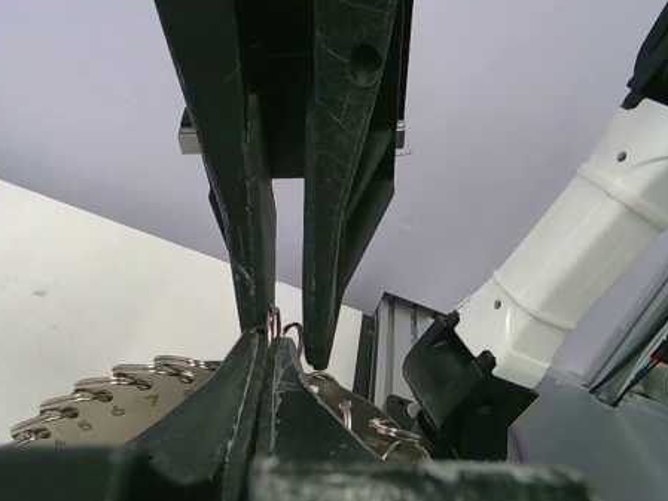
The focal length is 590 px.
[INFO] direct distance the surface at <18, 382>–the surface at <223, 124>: 15.1 in.
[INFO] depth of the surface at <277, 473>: 1.3 in.
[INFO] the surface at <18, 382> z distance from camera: 17.2 in.
